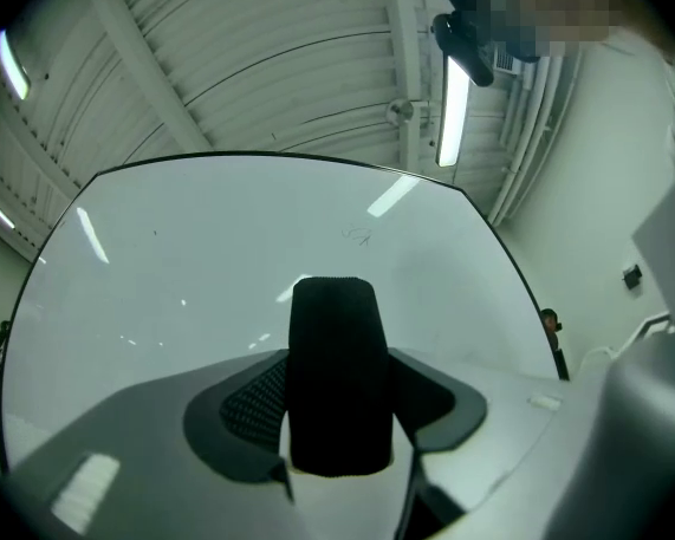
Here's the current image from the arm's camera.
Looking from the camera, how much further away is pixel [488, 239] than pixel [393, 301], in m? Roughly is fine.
It's 0.15 m deeper.
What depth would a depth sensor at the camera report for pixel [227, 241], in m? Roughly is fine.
That's 0.19 m.
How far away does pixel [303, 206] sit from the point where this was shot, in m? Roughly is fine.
Roughly 0.25 m from the viewpoint.
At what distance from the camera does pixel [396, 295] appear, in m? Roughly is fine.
Roughly 0.21 m.
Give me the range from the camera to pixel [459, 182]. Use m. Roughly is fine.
I'd estimate 1.62 m.
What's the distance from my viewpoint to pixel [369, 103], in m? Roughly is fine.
Depth: 0.96 m.
